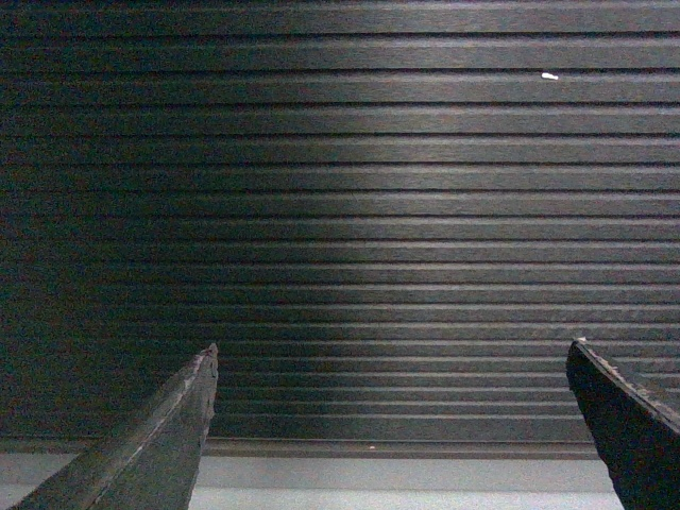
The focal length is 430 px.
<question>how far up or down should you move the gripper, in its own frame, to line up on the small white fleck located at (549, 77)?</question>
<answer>Jog 3.3 cm up.</answer>
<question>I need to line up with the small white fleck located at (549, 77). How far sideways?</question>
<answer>13.5 cm to the right, approximately.</answer>
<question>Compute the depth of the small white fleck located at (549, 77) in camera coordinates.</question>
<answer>Close to 30.9 cm.</answer>
